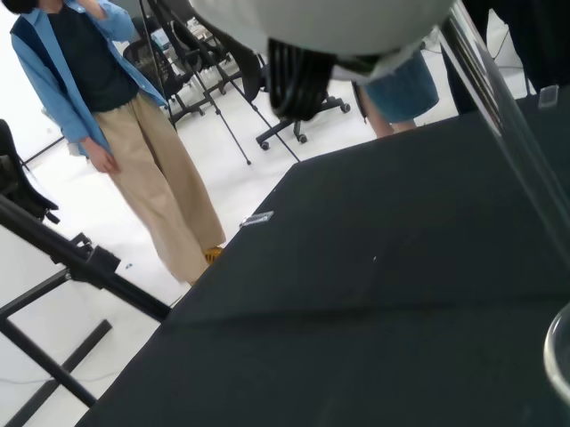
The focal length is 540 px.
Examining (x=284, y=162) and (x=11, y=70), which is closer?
(x=284, y=162)

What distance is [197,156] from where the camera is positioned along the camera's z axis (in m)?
4.390

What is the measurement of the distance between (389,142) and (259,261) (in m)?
0.239

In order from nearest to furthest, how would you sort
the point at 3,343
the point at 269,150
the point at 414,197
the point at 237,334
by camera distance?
1. the point at 237,334
2. the point at 414,197
3. the point at 3,343
4. the point at 269,150

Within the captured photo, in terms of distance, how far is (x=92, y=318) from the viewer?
2402mm

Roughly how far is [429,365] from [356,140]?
2699 mm

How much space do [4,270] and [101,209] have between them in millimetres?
2331

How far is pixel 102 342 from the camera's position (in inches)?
91.13

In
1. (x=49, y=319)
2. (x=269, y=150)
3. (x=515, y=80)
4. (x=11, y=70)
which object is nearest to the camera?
(x=49, y=319)

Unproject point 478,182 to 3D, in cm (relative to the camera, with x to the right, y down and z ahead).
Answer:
(17.4, -2.9, 49.9)

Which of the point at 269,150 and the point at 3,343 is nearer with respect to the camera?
the point at 3,343

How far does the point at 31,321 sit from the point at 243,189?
137.4 centimetres

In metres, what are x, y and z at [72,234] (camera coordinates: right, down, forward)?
(-1.629, 0.150, 4.152)

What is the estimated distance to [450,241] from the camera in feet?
1.448

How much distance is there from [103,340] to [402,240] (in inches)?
83.15

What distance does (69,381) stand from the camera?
915 millimetres

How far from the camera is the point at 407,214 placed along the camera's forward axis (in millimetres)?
509

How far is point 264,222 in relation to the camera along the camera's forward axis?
25.74 inches

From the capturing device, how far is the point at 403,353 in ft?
1.176

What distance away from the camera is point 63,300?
7.628ft

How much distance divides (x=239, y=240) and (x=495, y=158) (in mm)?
296

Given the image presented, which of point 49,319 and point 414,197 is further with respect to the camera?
point 49,319

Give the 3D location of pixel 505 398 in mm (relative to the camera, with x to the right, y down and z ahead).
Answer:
(117, 99, 294)
